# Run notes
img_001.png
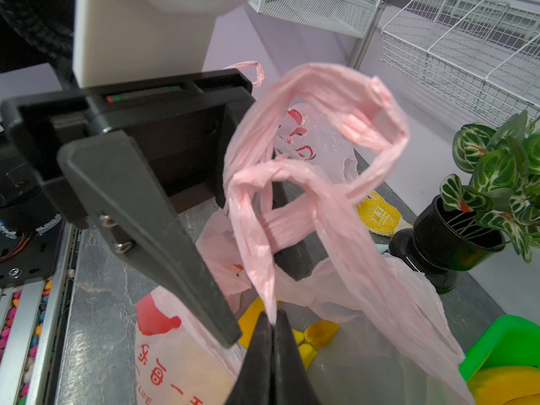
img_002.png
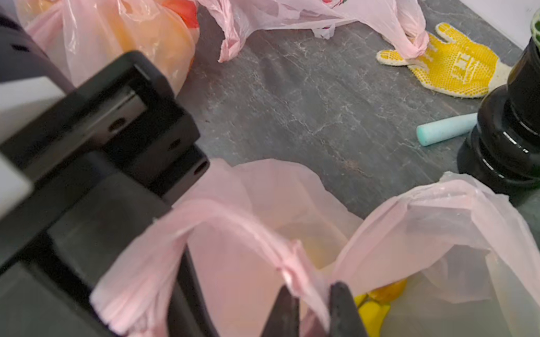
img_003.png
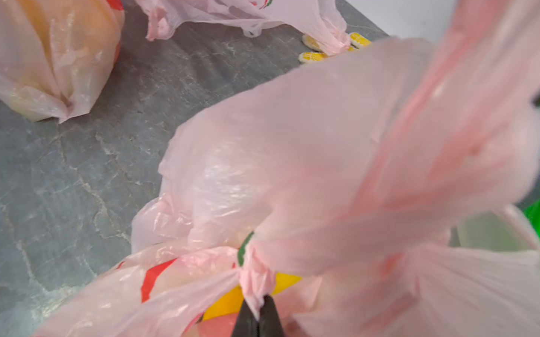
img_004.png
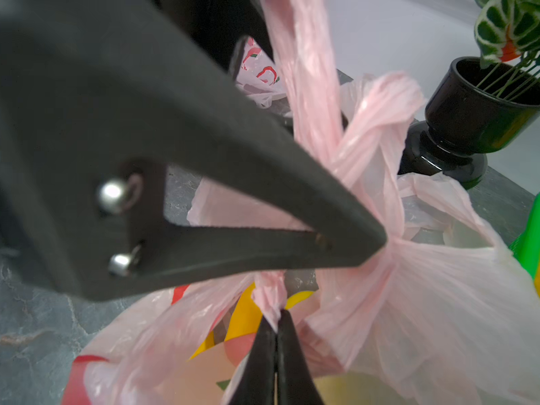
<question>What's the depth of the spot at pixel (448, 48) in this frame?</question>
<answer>41.0 cm</answer>
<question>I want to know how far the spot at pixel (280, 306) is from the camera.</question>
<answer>9.1 cm</answer>
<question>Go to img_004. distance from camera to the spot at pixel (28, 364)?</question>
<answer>21.7 cm</answer>
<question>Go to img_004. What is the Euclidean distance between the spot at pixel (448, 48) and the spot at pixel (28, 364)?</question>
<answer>71.5 cm</answer>
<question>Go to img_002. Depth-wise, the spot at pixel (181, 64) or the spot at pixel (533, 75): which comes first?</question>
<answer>the spot at pixel (533, 75)</answer>
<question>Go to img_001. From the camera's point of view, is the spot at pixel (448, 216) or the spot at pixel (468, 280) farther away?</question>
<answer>the spot at pixel (468, 280)</answer>
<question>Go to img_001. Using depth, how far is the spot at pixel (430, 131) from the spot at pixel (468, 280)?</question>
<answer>32.6 cm</answer>
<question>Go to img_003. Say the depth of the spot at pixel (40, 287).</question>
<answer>20.8 cm</answer>
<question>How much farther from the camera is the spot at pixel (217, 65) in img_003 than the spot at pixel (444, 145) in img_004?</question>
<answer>13.4 cm</answer>
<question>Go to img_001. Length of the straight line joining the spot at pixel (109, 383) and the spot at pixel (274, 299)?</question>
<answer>30.1 cm</answer>
